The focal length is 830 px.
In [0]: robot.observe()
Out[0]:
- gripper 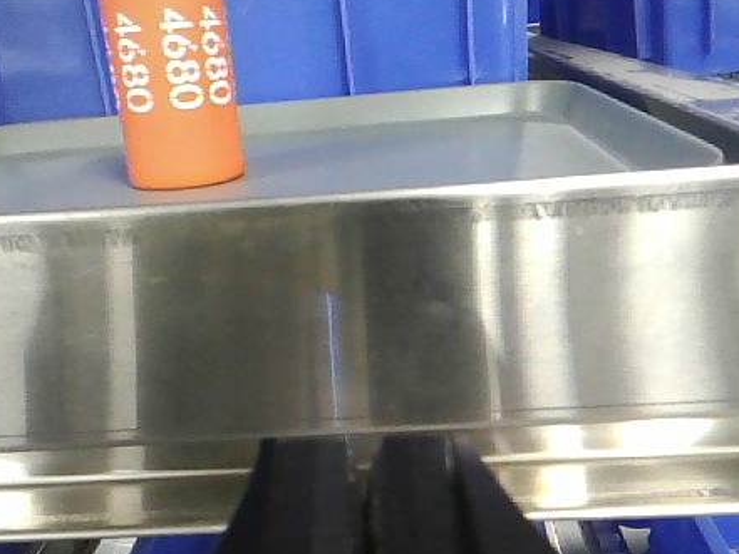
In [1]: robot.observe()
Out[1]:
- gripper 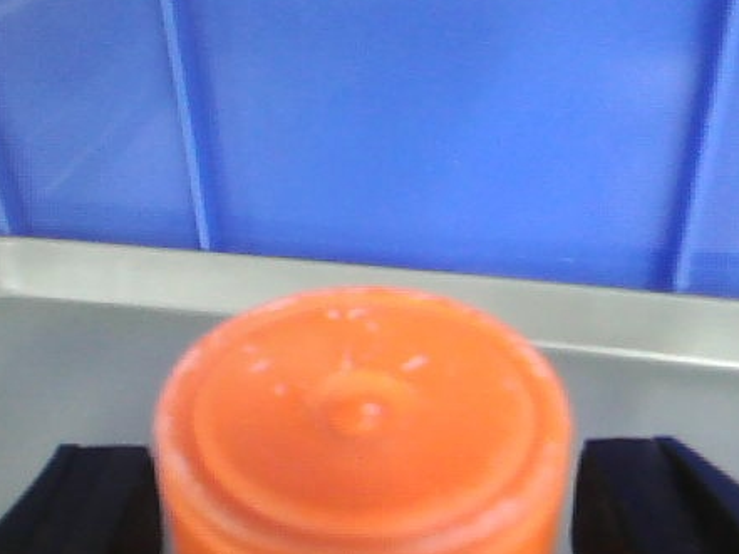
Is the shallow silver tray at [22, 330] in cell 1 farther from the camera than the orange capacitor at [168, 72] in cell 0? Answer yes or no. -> no
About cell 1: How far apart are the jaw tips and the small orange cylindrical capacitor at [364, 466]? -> about 1.4 inches
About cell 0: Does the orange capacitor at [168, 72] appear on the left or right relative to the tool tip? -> left
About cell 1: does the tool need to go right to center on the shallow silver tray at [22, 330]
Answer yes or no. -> no
